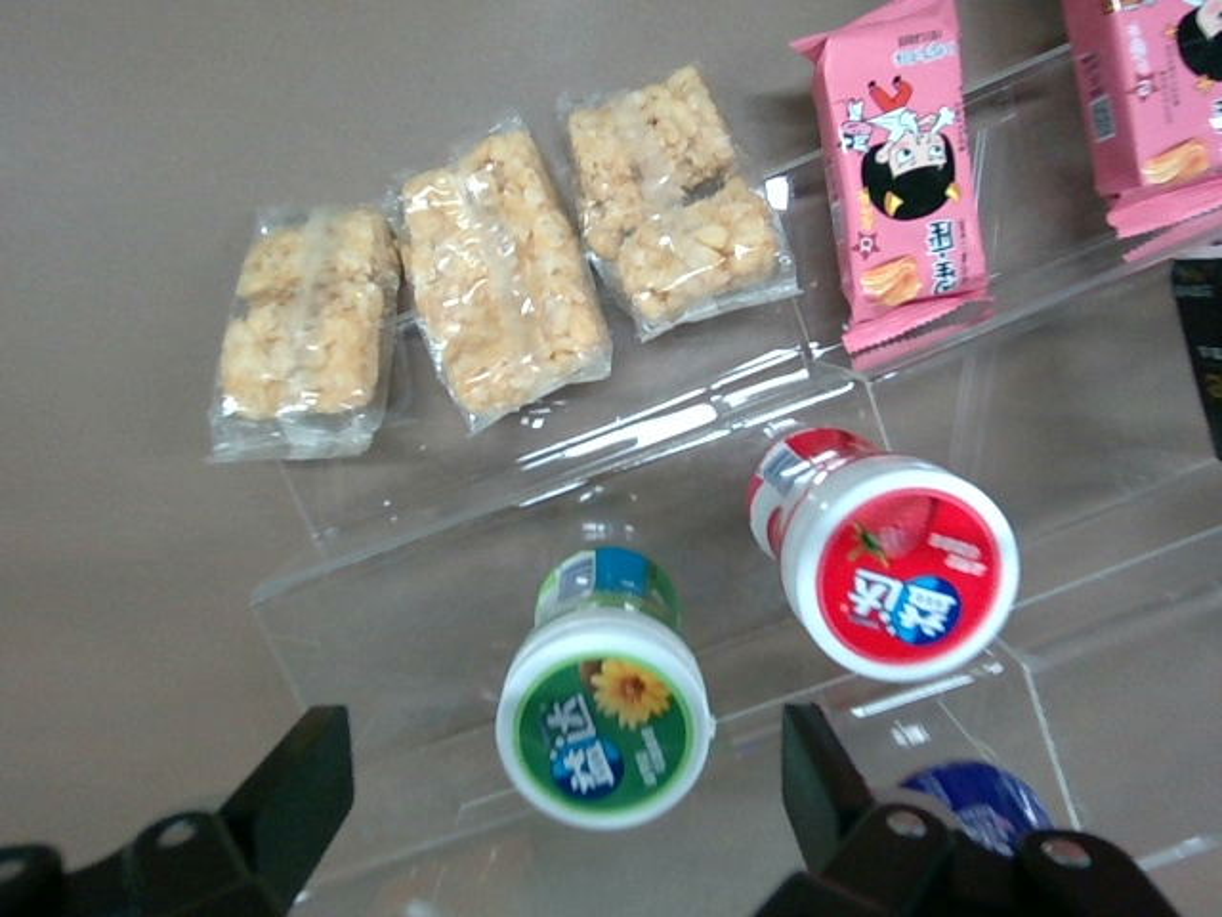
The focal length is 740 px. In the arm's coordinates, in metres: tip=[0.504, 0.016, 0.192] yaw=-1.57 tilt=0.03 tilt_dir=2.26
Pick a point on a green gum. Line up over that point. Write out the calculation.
Green gum: pixel (602, 723)
Going straight down, the gripper lands at: (583, 657)
Error right in the image ≈ 0.004 m
Error up in the image ≈ -0.017 m
Image right, in the arm's axes = (cos(yaw), sin(yaw)) = (cos(-1.57), sin(-1.57)) = (0.001, -1.000)
Image up, in the arm's axes = (-sin(yaw), cos(yaw)) = (1.000, 0.001)
Move = error right * image right + error up * image up = 0.004 * (0.001, -1.000) + (-0.017) * (1.000, 0.001) = (-0.017, -0.004) m
Target = tip + move = (0.504, 0.016) + (-0.017, -0.004) = (0.487, 0.012) m
Distance to move = sqrt((-0.017)^2 + (-0.004)^2) = 0.017 m
Lined up to begin with (within 0.02 m)? 0.017 < 0.02, so yes
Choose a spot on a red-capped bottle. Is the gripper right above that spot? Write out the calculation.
Red-capped bottle: pixel (894, 566)
Going straight down, the gripper lands at: (583, 657)
Error right in the image ≈ 0.076 m
Error up in the image ≈ 0.022 m
Image right, in the arm's axes = (cos(yaw), sin(yaw)) = (cos(-1.57), sin(-1.57)) = (0.001, -1.000)
Image up, in the arm's axes = (-sin(yaw), cos(yaw)) = (1.000, 0.001)
Move = error right * image right + error up * image up = 0.076 * (0.001, -1.000) + 0.022 * (1.000, 0.001) = (0.022, -0.076) m
Target = tip + move = (0.504, 0.016) + (0.022, -0.076) = (0.526, -0.060) m
Distance to move = sqrt(0.022^2 + (-0.076)^2) = 0.079 m
Lined up (within 0.02 m)? 0.079 >= 0.02, so no
